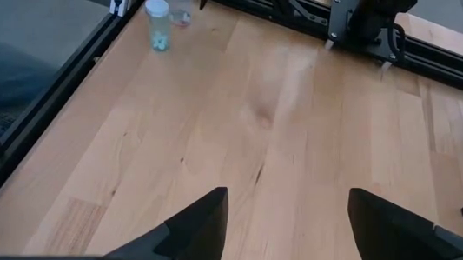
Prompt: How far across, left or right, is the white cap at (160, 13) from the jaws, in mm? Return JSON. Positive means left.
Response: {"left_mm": 134}

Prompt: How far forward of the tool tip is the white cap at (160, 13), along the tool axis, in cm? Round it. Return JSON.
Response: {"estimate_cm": 28}

